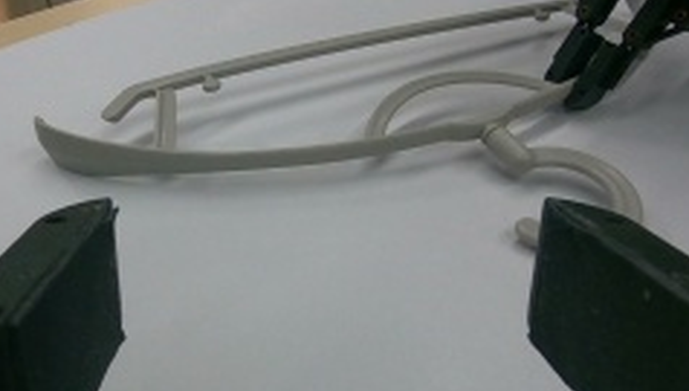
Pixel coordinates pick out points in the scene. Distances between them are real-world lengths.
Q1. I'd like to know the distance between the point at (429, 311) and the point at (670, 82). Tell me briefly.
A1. Close to 251 mm.

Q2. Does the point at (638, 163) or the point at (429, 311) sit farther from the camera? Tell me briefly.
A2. The point at (638, 163) is the more distant one.

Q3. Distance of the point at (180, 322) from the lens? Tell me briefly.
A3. Roughly 239 mm.

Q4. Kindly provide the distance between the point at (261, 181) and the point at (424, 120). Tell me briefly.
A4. Best guess: 103 mm.

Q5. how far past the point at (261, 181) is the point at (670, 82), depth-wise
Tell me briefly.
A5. Looks like 90 mm.

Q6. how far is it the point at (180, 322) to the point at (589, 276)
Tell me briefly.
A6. The distance is about 179 mm.

